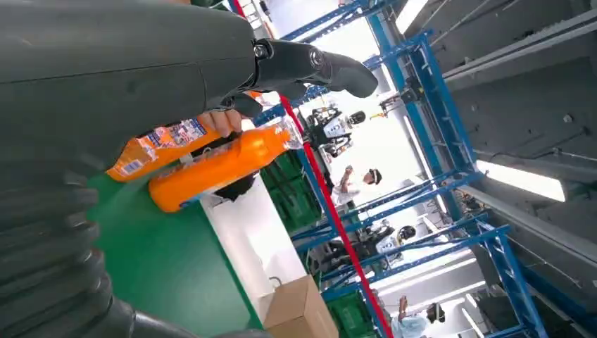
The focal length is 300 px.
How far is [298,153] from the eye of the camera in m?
2.443

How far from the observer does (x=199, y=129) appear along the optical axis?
491 millimetres

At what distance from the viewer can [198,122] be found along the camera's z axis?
487 mm
